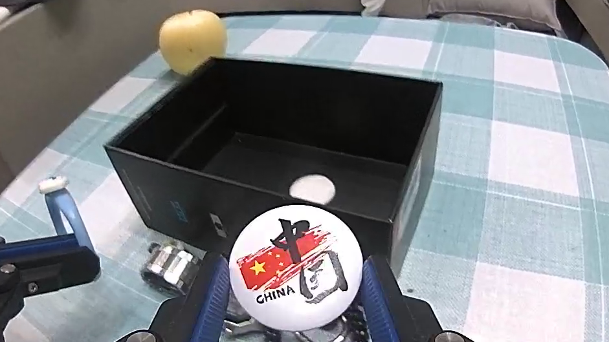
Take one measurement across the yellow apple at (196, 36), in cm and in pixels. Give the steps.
Actual size ≈ 7.3 cm
Endpoints: (162, 54), (223, 23)
Size in pixels = √((223 - 162)² + (54 - 23)²) = 68 px
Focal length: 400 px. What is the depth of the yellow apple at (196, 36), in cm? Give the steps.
Depth = focal length × actual size / size in pixels = 400 × 7.3 / 68 = 42.9 cm
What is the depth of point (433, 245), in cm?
22.5
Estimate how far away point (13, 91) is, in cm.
37.8
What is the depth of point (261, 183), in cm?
28.3
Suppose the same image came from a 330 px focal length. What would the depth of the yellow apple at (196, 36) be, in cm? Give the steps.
Depth = focal length × actual size / size in pixels = 330 × 7.3 / 68 = 35.4 cm
